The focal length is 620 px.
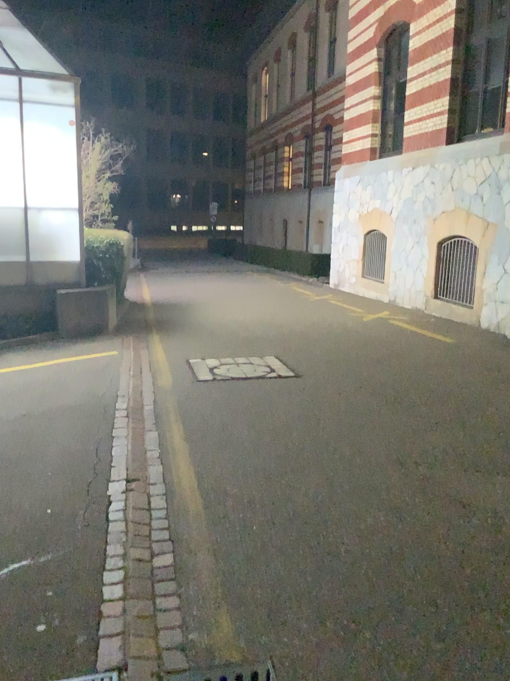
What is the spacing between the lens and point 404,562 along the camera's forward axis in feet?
9.53

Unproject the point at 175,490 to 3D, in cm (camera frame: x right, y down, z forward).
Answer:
(-47, 88, 366)

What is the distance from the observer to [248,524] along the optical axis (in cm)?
327

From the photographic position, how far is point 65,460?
4.08 meters

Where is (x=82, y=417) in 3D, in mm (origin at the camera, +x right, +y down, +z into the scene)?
(-1384, 616, 4948)

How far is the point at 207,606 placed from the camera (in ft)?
8.48

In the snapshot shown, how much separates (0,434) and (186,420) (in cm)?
139

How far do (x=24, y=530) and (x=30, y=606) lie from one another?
700 millimetres

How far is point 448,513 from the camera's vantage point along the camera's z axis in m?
3.38

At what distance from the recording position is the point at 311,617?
8.22 feet

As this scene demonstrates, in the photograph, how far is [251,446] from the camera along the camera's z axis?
4379 millimetres

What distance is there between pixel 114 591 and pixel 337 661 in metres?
0.97

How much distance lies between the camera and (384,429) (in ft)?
15.4

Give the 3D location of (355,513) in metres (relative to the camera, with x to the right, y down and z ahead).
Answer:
(0.55, 0.94, 3.38)

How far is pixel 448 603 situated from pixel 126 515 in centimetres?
166

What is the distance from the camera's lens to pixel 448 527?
3221 millimetres

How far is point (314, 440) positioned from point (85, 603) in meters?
2.26

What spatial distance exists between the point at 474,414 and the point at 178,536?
113 inches
